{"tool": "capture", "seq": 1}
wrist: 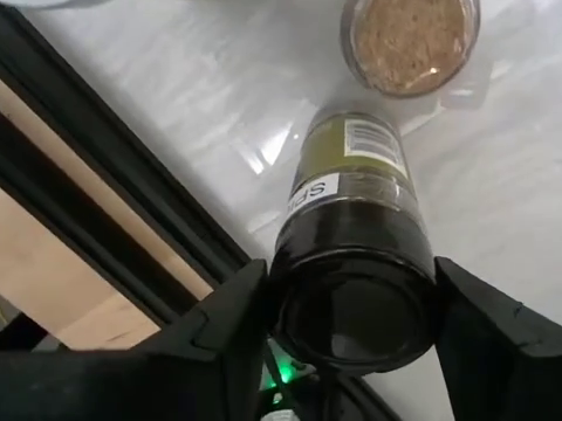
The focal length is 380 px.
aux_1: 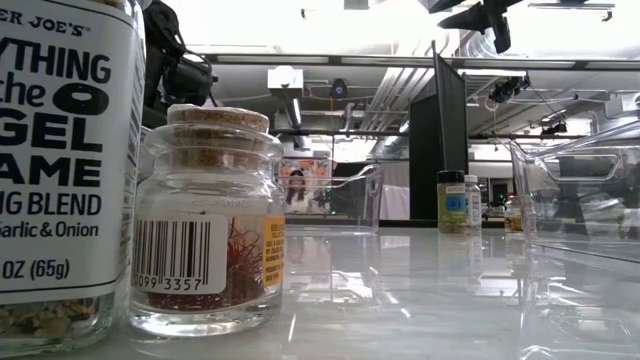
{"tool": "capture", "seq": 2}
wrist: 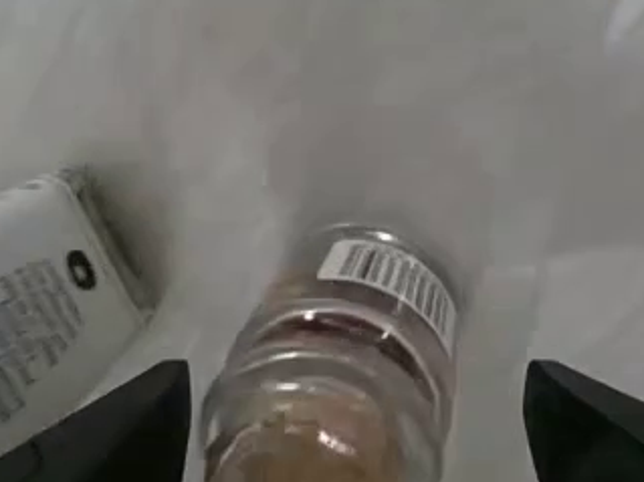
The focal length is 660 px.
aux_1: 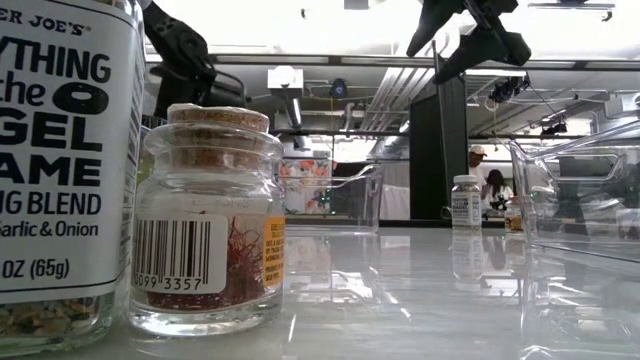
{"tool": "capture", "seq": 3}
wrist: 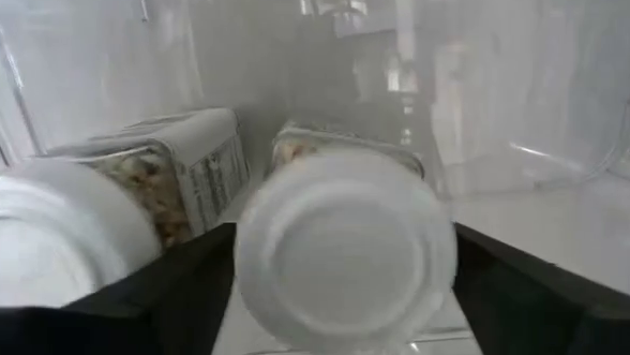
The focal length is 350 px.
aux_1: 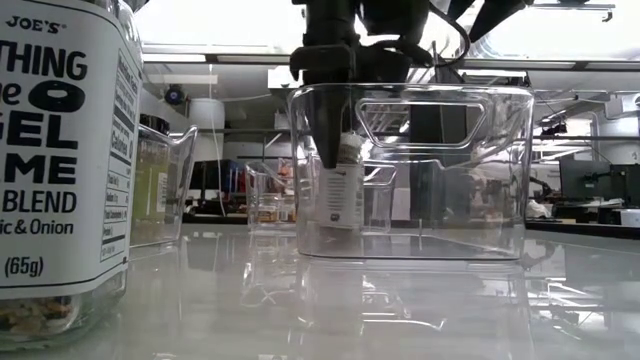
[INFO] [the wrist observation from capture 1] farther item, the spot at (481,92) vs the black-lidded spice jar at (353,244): spot at (481,92)
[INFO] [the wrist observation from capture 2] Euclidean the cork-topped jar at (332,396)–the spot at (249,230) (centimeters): 6
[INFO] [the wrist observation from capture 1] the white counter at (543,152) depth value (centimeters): 16
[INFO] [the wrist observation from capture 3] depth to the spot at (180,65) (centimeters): 17
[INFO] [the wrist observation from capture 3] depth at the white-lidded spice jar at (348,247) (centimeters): 7
